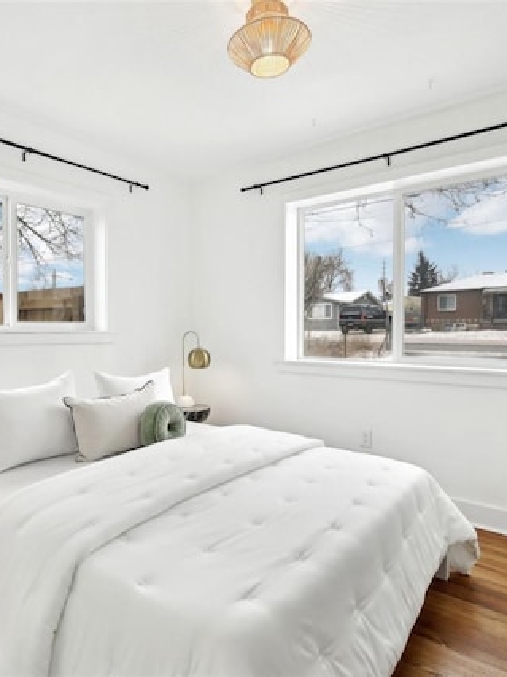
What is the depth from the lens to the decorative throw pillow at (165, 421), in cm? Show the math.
Opposite edges: (139, 423), (186, 423)
True size across the line of sight ≈ 25.5 cm
Apparent size = 186 - 139 = 47 px
Focal length ≈ 460 px
Distance = focal length * true size / apparent size = 460 * 25.5 / 47 = 249.6 cm
